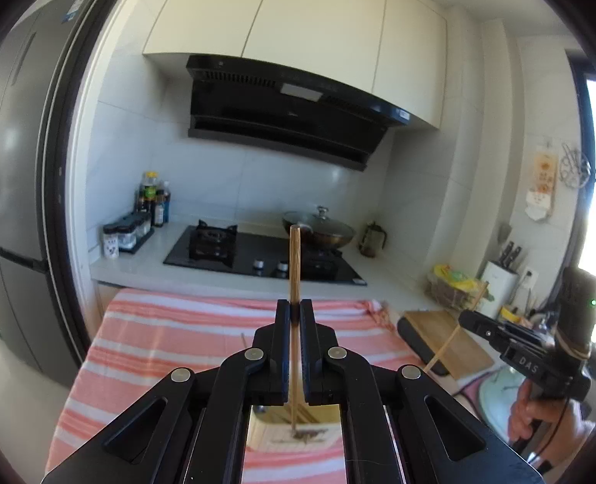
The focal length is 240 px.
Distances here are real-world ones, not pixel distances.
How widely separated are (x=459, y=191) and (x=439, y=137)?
25.9cm

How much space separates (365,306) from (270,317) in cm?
33.2

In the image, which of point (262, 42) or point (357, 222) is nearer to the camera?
point (262, 42)

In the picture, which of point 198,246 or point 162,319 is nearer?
point 162,319

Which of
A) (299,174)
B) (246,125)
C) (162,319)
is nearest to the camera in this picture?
(162,319)

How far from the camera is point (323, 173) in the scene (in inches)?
47.83

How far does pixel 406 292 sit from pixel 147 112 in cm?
134.9

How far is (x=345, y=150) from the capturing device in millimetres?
1083

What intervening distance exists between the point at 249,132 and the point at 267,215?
1.443 ft

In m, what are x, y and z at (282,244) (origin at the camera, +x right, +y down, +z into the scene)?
(-0.073, 0.012, 1.125)

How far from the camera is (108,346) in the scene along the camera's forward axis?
1.233 ft

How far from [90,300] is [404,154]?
4.989 feet

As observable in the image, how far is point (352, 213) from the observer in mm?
1321

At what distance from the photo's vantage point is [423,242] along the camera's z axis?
953 mm

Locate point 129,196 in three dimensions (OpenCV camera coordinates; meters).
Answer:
(-0.704, -0.196, 0.799)

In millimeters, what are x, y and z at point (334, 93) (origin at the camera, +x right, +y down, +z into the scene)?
(138, -547, 748)

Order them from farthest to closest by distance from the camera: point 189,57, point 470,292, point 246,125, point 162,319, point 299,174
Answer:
point 299,174 → point 246,125 → point 470,292 → point 189,57 → point 162,319

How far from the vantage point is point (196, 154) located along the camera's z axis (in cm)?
103.5

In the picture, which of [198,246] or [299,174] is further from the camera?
[299,174]

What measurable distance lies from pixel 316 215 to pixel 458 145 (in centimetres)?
71.3

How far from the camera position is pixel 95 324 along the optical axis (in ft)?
1.831

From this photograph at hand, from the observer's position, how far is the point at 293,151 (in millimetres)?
1058

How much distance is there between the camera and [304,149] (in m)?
1.051
